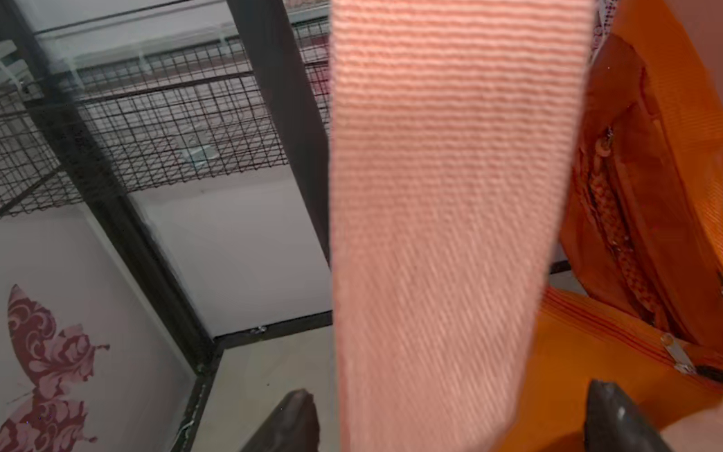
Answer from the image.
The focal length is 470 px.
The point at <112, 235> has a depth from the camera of 64.7 centimetres.
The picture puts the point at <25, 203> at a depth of 54.1 centimetres.
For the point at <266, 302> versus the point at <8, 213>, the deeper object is the point at <266, 302>.
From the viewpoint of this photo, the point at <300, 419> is 9.4 centimetres away.
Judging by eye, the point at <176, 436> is 73.7 centimetres from the camera.
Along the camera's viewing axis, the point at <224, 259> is 72.5 centimetres out.
